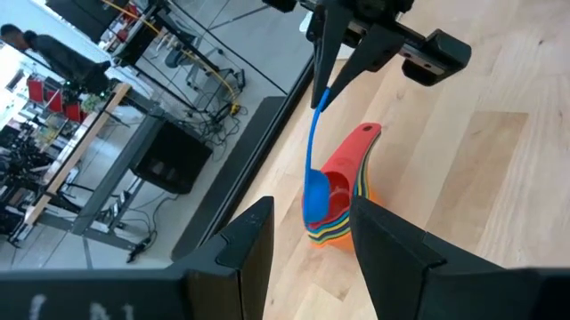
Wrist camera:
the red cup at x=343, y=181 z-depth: 11.8 inches
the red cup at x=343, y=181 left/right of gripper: right
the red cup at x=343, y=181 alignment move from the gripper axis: right: 1.9 inches, down: 2.6 inches
